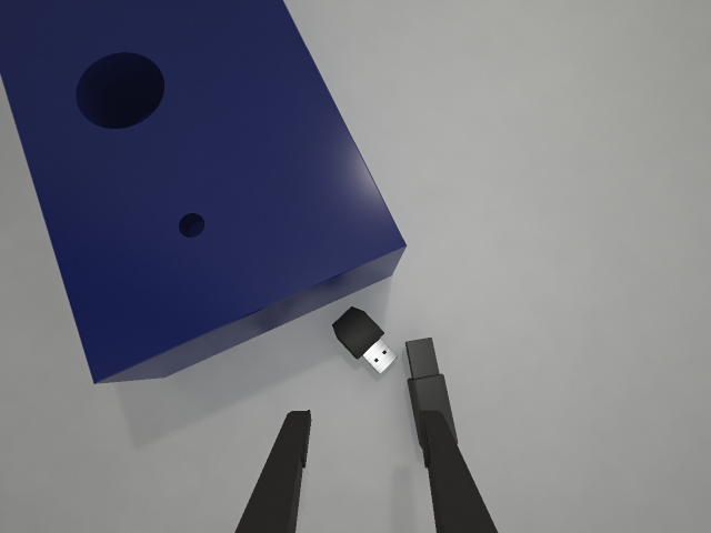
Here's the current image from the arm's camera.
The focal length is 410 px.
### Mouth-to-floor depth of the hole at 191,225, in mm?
10 mm

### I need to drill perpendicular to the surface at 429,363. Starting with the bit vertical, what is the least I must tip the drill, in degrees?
0 degrees

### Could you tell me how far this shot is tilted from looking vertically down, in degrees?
13 degrees

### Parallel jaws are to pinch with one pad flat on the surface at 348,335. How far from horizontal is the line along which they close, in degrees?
89 degrees

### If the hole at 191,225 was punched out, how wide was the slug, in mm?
10 mm

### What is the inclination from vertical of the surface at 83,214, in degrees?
90 degrees

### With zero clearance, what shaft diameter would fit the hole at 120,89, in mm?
36 mm

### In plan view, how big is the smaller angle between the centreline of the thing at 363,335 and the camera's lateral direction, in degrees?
46 degrees

